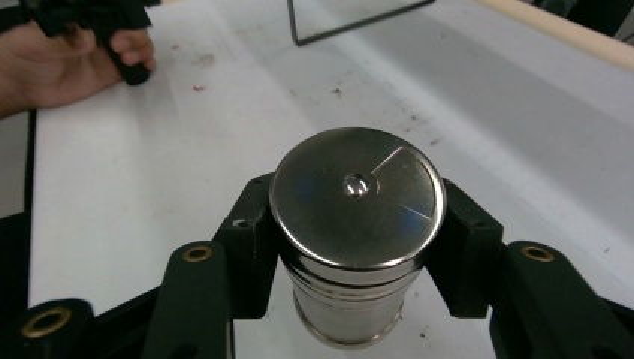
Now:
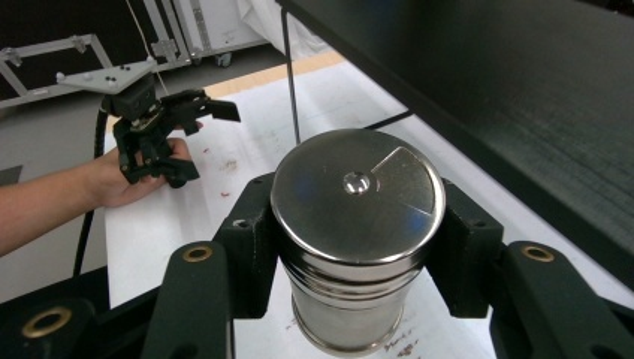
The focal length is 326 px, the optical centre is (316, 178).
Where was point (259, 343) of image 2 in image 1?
hidden
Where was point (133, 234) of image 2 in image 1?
[75, 135]
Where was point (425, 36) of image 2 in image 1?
out of view
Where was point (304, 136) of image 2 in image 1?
[301, 32]
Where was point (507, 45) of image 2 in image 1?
out of view
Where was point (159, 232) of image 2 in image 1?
[110, 133]
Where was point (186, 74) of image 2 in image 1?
hidden
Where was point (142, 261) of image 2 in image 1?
[84, 164]
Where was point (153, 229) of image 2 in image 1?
[102, 129]
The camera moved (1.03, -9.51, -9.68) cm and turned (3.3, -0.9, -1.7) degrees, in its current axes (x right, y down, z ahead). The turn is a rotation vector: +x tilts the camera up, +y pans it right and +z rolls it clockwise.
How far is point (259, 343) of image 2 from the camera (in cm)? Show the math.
Same point in image 1: hidden, so can't triangulate
Depth ≈ 30.1 cm
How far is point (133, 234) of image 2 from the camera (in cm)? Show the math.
Same point in image 1: (75, 135)
Lens distortion: small
Corrected for the turn = (75, 135) rotated by (-3.3, 0.9, 1.7) degrees = (85, 147)
Parallax in y = 147 - 234 = -87 px
Pixels from centre = 147 - 178 = -31 px
Depth = (focal length · move down - pixels from centre · move ahead) / parallax = (326 · (-9.51) - (-31) · (-9.68)) / (-87) = (-3100.26 - 300.08) / (-87) = -3400.34 / (-87) = 39.1 cm
